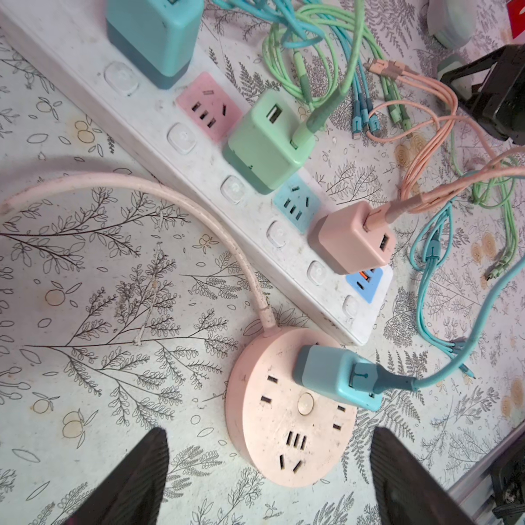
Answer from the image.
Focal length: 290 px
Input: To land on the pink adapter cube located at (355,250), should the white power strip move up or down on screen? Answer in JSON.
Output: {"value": "down"}
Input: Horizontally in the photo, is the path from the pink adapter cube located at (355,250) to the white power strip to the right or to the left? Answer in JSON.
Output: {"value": "left"}
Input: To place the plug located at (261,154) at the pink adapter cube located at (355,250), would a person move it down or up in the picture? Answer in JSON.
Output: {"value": "down"}
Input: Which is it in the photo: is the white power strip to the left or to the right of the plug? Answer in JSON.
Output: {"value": "left"}
